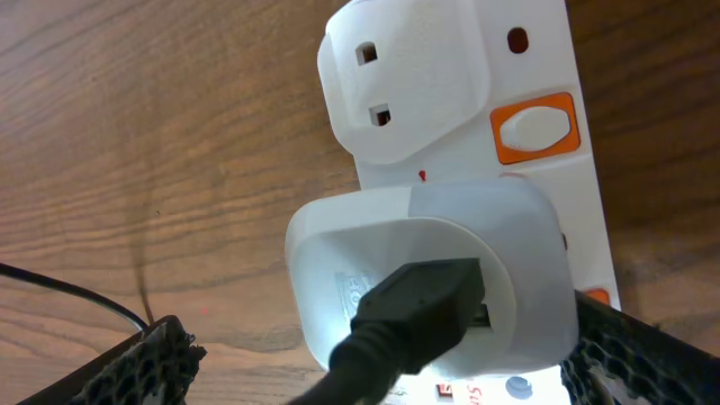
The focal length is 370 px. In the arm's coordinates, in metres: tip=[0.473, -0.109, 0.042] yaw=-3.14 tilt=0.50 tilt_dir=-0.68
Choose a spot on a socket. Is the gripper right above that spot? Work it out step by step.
Socket: at (529, 68)
Spot straight below the gripper: (355, 334)
Gap right in the image: about 0.037 m
Gap up in the image: about 0.069 m
Image right, in the arm's axes = (cos(yaw), sin(yaw)) = (cos(-3.14), sin(-3.14)) = (-1.000, -0.002)
Image up, in the arm's axes = (-sin(yaw), cos(yaw)) = (0.002, -1.000)
Move = gap right * image right + gap up * image up = 0.037 * (-1.000, -0.002) + 0.069 * (0.002, -1.000) = (-0.037, -0.069) m
New position = tip + move = (0.473, -0.109) + (-0.037, -0.069) = (0.436, -0.178) m
Distance to move = sqrt((-0.037)^2 + (-0.069)^2) = 0.078 m
Lined up (within 0.02 m)? 0.078 >= 0.02, so no
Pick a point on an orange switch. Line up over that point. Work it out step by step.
Orange switch: at (538, 124)
Spot straight below the gripper: (355, 334)
Gap right in the image: about 0.040 m
Gap up in the image: about 0.055 m
Image right, in the arm's axes = (cos(yaw), sin(yaw)) = (cos(-3.14), sin(-3.14)) = (-1.000, -0.002)
Image up, in the arm's axes = (-sin(yaw), cos(yaw)) = (0.002, -1.000)
Move = gap right * image right + gap up * image up = 0.040 * (-1.000, -0.002) + 0.055 * (0.002, -1.000) = (-0.040, -0.055) m
New position = tip + move = (0.473, -0.109) + (-0.040, -0.055) = (0.433, -0.164) m
Distance to move = sqrt((-0.040)^2 + (-0.055)^2) = 0.068 m
Lined up to begin with (within 0.02 m)? 0.068 >= 0.02, so no
